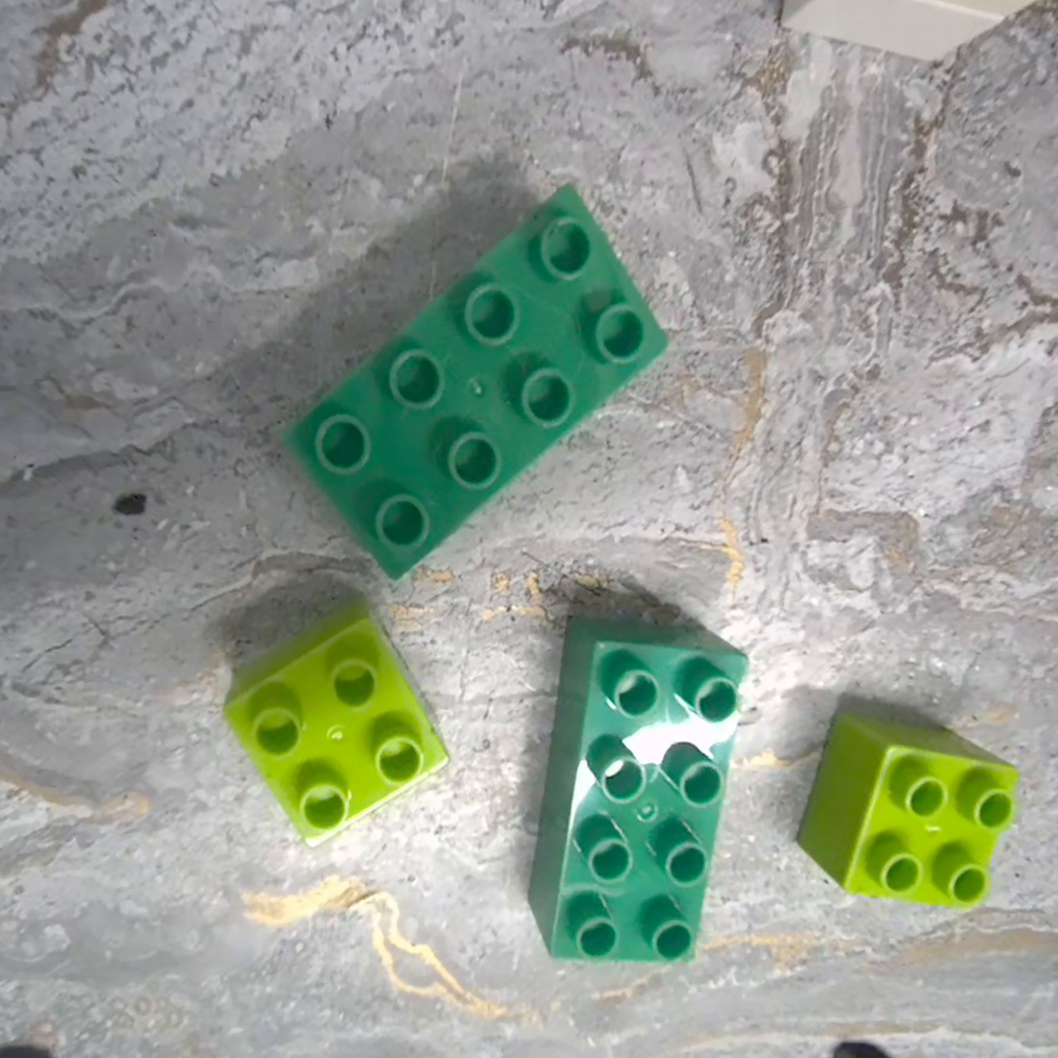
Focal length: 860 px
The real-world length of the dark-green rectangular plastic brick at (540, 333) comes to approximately 6.0cm.
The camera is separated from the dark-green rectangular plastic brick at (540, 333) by 14.3cm.
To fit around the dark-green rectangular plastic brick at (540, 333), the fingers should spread 3.0cm.
